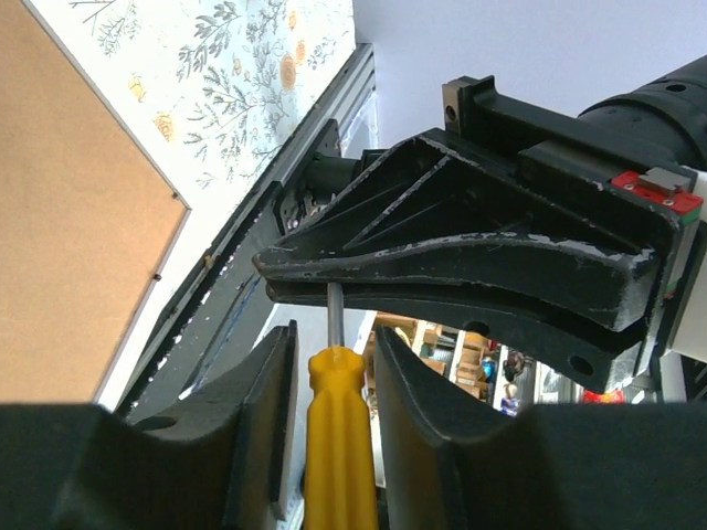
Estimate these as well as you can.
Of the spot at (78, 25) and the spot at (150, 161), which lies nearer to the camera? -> The spot at (78, 25).
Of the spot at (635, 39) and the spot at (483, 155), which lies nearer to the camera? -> The spot at (483, 155).
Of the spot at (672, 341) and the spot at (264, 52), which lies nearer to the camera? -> The spot at (672, 341).
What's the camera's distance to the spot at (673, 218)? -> Around 0.11 m.
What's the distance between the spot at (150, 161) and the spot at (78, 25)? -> Around 0.09 m.
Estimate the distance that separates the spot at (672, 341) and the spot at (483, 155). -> Around 0.08 m.
